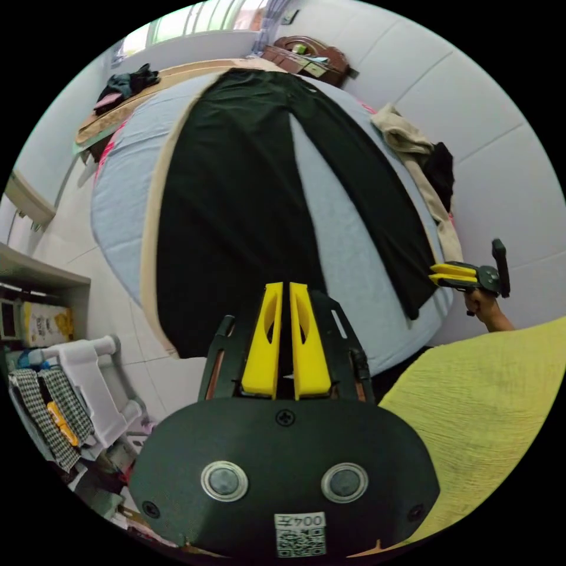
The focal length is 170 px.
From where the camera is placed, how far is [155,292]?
0.587ft

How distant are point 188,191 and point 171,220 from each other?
0.054 m

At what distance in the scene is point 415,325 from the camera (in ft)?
1.005

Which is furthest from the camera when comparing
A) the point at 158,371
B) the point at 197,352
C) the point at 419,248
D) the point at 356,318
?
the point at 158,371

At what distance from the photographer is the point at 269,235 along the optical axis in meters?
0.224

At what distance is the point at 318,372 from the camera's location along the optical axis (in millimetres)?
66

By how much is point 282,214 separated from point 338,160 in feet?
0.768

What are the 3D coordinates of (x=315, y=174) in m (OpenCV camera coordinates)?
(0.056, -0.226, 0.285)

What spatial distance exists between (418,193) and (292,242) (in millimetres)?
584

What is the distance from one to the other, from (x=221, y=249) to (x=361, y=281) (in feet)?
0.750

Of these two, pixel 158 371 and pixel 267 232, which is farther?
pixel 158 371

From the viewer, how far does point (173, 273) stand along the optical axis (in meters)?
0.186

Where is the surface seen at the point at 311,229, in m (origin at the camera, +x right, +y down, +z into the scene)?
(0.037, -0.090, 0.248)

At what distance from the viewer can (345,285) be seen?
26.1 centimetres

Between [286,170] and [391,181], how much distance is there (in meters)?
0.333

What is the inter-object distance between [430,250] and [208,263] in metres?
0.533

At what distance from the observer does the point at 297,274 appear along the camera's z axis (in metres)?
0.228

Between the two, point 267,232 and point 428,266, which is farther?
point 428,266

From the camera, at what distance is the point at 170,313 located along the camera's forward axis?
18.1cm

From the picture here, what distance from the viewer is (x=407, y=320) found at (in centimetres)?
29.7

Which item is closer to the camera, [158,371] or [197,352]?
[197,352]

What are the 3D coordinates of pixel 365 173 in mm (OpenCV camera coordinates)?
(196, -281, 327)

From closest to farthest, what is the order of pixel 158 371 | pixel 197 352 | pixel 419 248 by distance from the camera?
pixel 197 352, pixel 419 248, pixel 158 371
